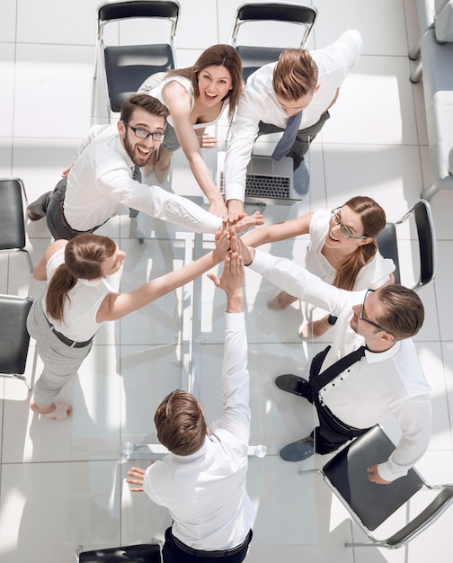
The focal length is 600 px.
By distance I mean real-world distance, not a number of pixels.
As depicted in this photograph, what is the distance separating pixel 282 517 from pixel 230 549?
0.93ft

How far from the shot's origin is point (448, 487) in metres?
2.95

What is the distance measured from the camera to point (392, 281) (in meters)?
3.19

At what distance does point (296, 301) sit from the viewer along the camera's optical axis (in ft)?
9.87

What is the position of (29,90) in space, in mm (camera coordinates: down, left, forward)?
(-1360, 1405, 4281)

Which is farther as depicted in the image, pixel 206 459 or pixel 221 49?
pixel 221 49

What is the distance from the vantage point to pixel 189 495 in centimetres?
232

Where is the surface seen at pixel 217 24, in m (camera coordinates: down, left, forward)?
(-1.96, 0.07, 4.60)

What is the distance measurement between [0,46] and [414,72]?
122 inches

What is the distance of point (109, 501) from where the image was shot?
259 centimetres

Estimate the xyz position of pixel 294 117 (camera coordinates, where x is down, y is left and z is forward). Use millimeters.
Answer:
(-852, -352, 3121)

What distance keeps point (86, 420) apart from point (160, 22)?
3197 mm

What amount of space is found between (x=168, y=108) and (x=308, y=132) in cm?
95

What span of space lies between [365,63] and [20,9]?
2.64 metres

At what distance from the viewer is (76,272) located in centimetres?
250

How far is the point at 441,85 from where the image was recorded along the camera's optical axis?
13.8ft

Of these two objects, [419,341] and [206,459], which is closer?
[206,459]

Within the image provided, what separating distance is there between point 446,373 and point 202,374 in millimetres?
2009

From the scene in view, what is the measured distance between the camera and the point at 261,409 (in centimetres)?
282

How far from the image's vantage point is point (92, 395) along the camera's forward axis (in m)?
2.74

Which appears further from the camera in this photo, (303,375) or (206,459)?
(303,375)

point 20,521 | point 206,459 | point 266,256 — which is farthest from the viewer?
point 20,521

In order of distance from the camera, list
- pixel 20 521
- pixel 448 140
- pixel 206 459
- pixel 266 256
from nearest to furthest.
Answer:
pixel 206 459, pixel 266 256, pixel 20 521, pixel 448 140
